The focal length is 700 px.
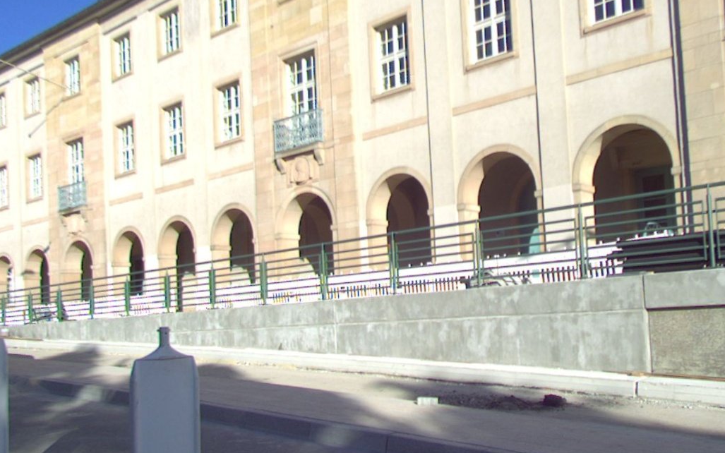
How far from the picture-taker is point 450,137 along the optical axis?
19108 mm

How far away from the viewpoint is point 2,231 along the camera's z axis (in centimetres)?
3605

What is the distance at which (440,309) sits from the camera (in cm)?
1284

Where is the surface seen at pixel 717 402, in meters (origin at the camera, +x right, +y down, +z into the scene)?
(4.64, 2.23, 8.89)

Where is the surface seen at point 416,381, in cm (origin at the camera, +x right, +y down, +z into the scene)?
(95, 263, 1214)

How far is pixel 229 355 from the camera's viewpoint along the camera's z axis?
1599cm

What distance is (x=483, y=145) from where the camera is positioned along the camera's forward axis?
18.5m

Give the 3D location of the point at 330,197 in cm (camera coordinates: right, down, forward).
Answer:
(-97, -86, 2192)

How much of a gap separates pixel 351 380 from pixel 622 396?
186 inches

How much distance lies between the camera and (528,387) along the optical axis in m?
10.8

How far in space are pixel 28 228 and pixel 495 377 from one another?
29496 mm

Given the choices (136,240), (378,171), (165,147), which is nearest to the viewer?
(378,171)

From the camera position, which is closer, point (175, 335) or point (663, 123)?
point (663, 123)

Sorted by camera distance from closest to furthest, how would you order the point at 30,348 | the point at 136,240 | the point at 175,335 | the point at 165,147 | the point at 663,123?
the point at 663,123 → the point at 175,335 → the point at 30,348 → the point at 165,147 → the point at 136,240

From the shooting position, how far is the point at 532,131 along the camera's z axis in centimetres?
1750

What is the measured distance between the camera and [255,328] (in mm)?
16383

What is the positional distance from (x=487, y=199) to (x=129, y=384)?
13.9 m

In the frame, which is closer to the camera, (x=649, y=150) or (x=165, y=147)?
(x=649, y=150)

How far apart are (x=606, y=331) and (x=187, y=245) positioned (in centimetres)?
2398

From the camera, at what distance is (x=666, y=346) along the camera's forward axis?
10.1m

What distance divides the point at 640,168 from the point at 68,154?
25032 mm

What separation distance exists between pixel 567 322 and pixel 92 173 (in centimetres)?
2512

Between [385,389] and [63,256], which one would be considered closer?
[385,389]
